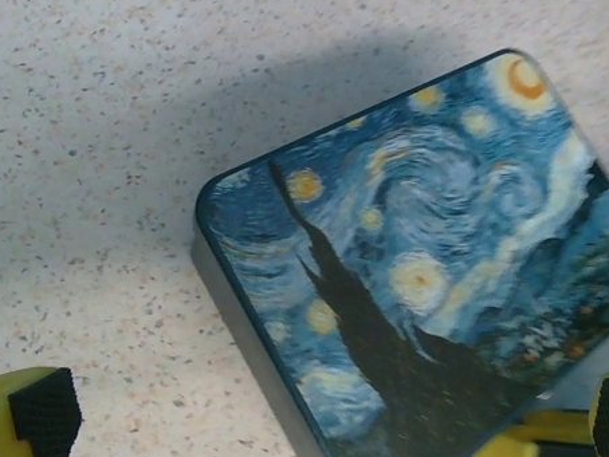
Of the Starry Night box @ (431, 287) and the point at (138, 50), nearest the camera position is the Starry Night box @ (431, 287).
